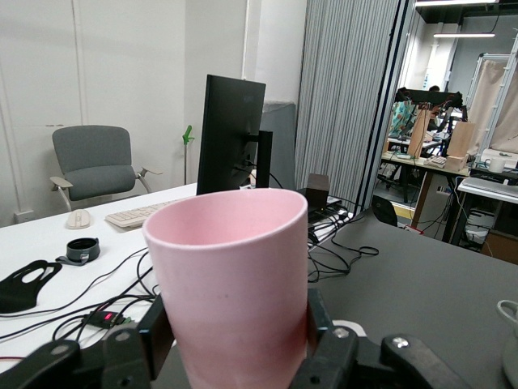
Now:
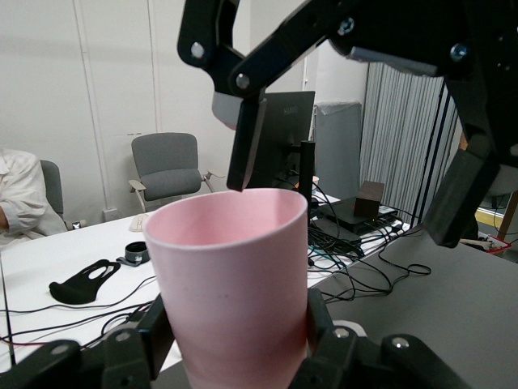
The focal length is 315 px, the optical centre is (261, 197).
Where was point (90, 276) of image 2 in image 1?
[24, 280]
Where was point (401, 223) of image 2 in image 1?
[346, 211]
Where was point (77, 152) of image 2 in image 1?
out of view
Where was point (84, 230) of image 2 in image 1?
[4, 230]
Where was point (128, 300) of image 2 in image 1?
[78, 302]
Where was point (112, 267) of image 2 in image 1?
[51, 268]
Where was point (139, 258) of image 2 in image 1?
[86, 256]
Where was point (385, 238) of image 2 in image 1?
[335, 225]
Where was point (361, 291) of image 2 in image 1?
[324, 272]
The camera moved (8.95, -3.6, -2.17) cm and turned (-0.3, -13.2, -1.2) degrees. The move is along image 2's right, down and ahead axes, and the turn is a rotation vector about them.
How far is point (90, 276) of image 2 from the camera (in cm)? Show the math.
Match in image 1: (24, 280)
Lens distortion: small
Without the rotation = (24, 280) rotated by (0.3, 13.2, 1.2) degrees = (121, 264)
Disparity in x = 121 − 90 = 31 px
Pixels from centre = 121 − 261 = -140 px
Depth = (focal length × move right − pixels from centre × move ahead) ÷ disparity = (315 × 8.95 − (-140) × (-2.17)) ÷ 31 = (2819.25 − 303.8) ÷ 31 = 2515.45 ÷ 31 = 81.1 cm
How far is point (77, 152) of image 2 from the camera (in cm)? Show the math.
Match in image 1: out of view, so can't triangulate
Depth by eye ≈ 194.8 cm
